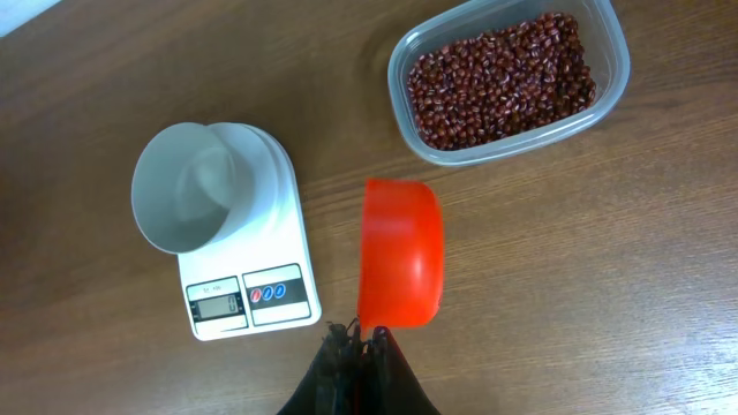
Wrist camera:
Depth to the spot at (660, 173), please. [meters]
0.298 m.
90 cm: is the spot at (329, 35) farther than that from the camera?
No.
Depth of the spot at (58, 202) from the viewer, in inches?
20.2 in.
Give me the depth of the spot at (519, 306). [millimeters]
322 mm.
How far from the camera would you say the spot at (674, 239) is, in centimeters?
29.2 cm.
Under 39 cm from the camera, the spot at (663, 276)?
Yes.
